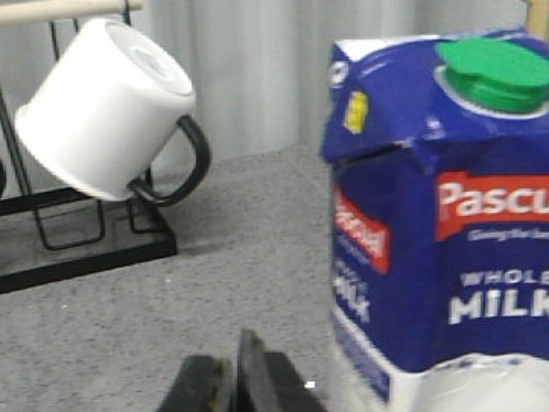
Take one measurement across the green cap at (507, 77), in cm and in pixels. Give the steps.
Actual size ≈ 3.4 cm
Edges: (437, 51), (548, 93)
Size in pixels = √((548 − 437)² + (93 − 51)²) = 119 px
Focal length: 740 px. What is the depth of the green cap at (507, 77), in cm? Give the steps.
Depth = focal length × actual size ÷ size in pixels = 740 × 3.4 ÷ 119 = 21.1 cm
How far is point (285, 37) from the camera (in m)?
0.679
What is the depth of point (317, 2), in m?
0.682
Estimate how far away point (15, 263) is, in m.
0.536
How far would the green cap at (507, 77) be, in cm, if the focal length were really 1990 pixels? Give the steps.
Depth = focal length × actual size ÷ size in pixels = 1990 × 3.4 ÷ 119 = 56.9 cm
